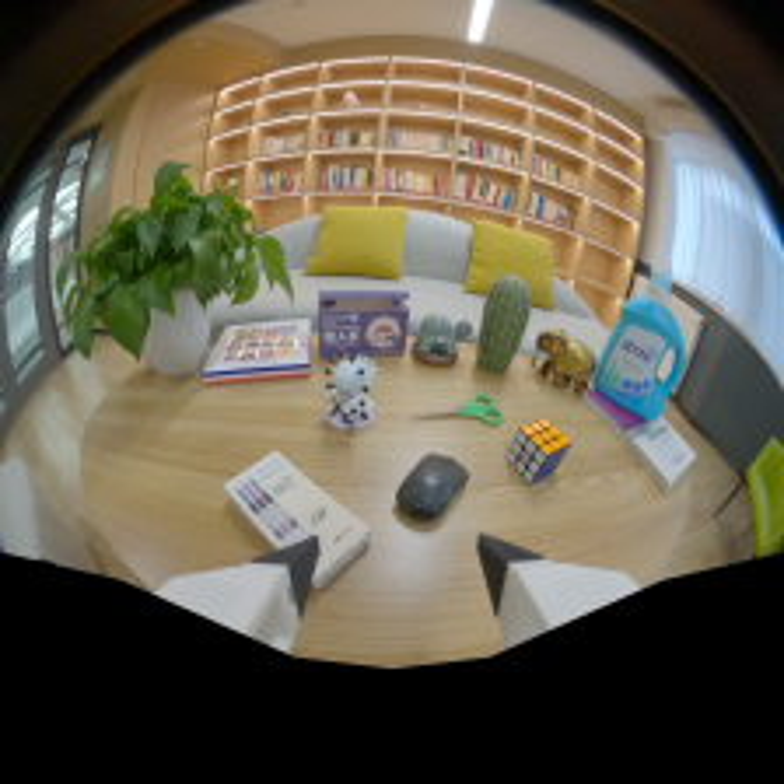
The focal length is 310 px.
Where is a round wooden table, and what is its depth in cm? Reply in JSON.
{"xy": [194, 439], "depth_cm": 34.9}
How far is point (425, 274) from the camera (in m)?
1.31
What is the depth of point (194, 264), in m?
0.30
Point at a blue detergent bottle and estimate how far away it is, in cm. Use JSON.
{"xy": [638, 355], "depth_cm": 40.6}
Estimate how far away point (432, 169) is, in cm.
196.1
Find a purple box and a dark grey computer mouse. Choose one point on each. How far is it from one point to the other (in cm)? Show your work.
Purple box: pixel (362, 327), depth ≈ 52.6 cm
Dark grey computer mouse: pixel (432, 488), depth ≈ 29.3 cm
Difference across the image ≈ 23.0 cm
Depth difference = 52.6 − 29.3 = 23.3 cm
Distance = √(difference across the image² + depth difference²) = √(23.0² + 23.3²) = 32.7 cm
